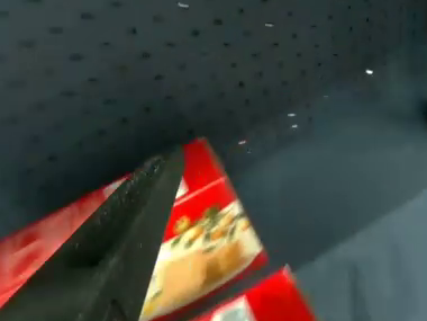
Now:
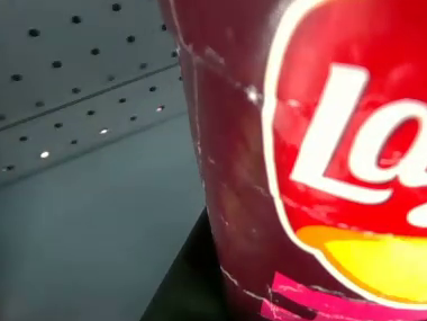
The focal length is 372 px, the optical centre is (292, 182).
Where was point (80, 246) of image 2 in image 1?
[304, 188]
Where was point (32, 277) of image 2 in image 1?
[283, 207]
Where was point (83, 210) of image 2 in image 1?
[300, 171]
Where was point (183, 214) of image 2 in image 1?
[359, 164]
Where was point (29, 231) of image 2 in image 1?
[274, 185]
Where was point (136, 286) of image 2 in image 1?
[344, 204]
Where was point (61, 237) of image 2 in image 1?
[292, 185]
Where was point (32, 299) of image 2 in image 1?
[287, 217]
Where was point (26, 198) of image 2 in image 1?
[266, 170]
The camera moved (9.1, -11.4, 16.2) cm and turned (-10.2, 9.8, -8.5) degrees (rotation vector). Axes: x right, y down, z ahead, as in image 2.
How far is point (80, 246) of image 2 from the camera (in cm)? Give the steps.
Same point in image 1: (304, 188)
Lens distortion: small
Without the rotation = (304, 188) rotated by (10.2, -9.8, 8.5) degrees = (244, 118)
Shift in x = 244 − 80 = 164 px
Pixels from centre = 244 − 292 = -48 px
Depth = (focal length × move right − pixels from centre × move ahead) ÷ shift = (372 × 9.1 − (-48) × 16.2) ÷ 164 = (3385.2 − (-777.6)) ÷ 164 = 4162.8 ÷ 164 = 25.4 cm
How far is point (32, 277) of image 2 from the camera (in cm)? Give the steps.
Same point in image 1: (283, 207)
Lens distortion: small
Without the rotation = (283, 207) rotated by (10.2, -9.8, 8.5) degrees = (220, 134)
Shift in x = 220 − 32 = 188 px
Pixels from centre = 220 − 292 = -72 px
Depth = (focal length × move right − pixels from centre × move ahead) ÷ shift = (372 × 9.1 − (-72) × 16.2) ÷ 188 = (3385.2 − (-1166.4)) ÷ 188 = 4551.6 ÷ 188 = 24.2 cm
